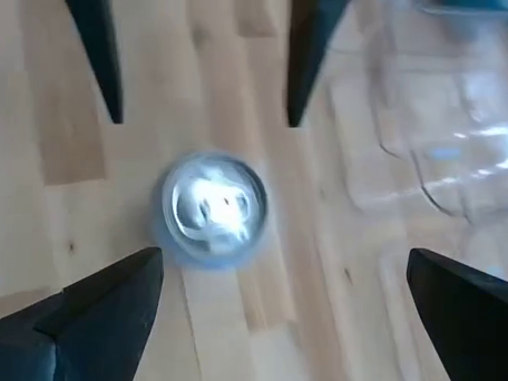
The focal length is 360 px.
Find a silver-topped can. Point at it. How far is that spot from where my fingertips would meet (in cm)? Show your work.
Where the fingertips would meet: at (288, 265), depth ~ 10.9 cm
Silver-topped can: at (209, 202), depth ~ 17.6 cm
Forward = object depth - fingertip depth = 17.6 - 10.9 = 6.7 cm
Right of the fingertips ~ -3.2 cm
Down from the fingertips ~ -1.9 cm
Total distance = sqrt(forward**2 + right**2 + down**2) = sqrt(6.7**2 + (-3.2)**2 + (-1.9)**2) = 7.7 cm
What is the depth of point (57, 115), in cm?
28.0
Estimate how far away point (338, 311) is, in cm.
32.1
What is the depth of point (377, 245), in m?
0.342
